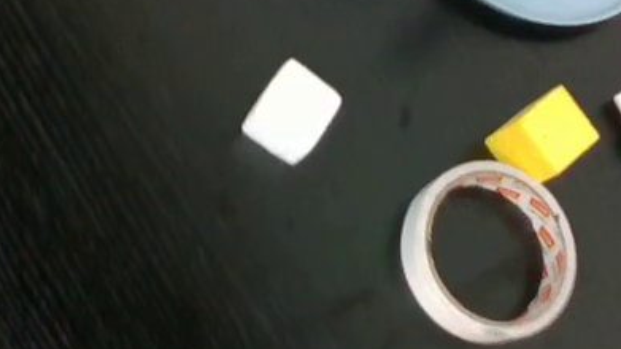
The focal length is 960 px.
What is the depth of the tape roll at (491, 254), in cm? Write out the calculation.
Actual size ≈ 9.4 cm
Edge pixels: (465, 163), (510, 340)
Size in pixels = sqrt((510 - 465)^2 + (340 - 163)^2) = 183 px
Distance from the camera = focal length * actual size / size in pixels = 960 * 9.4 / 183 = 49.3 cm
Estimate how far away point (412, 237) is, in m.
0.486
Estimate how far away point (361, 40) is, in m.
0.518
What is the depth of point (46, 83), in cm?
45.4
